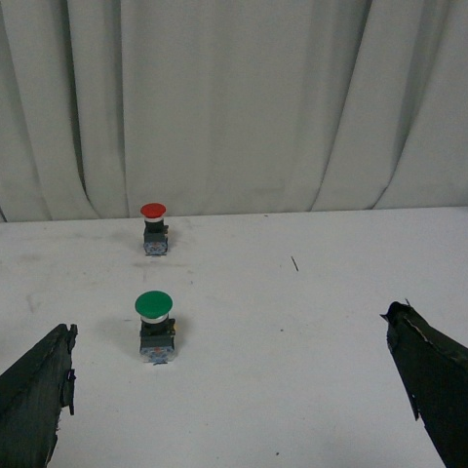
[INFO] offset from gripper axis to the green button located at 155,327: left: 0.038 m / down: 0.206 m
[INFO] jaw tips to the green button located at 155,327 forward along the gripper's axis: 0.221 m
